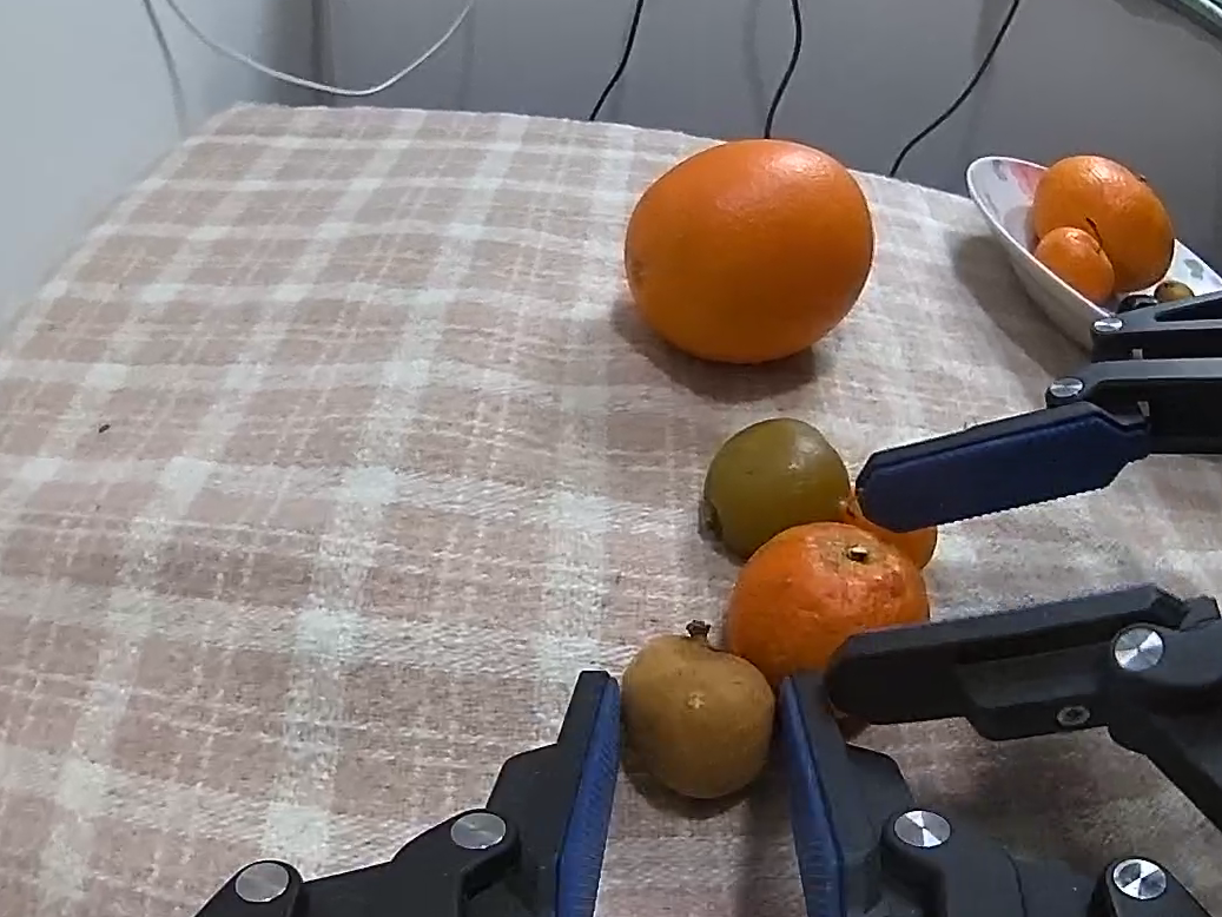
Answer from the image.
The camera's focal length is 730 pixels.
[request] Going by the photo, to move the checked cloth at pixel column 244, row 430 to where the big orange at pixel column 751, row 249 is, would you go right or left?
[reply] right
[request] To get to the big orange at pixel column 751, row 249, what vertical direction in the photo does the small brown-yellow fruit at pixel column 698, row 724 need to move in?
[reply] up
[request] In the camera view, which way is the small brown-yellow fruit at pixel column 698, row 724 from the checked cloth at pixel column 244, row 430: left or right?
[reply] right
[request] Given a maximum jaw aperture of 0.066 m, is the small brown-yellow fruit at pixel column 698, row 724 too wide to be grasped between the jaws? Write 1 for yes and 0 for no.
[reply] 0
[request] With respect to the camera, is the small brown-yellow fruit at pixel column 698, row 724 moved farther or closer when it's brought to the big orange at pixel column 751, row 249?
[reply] farther
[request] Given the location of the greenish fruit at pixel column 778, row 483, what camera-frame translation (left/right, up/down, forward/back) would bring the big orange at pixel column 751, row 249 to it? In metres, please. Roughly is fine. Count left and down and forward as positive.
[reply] 0.00, 0.06, -0.02
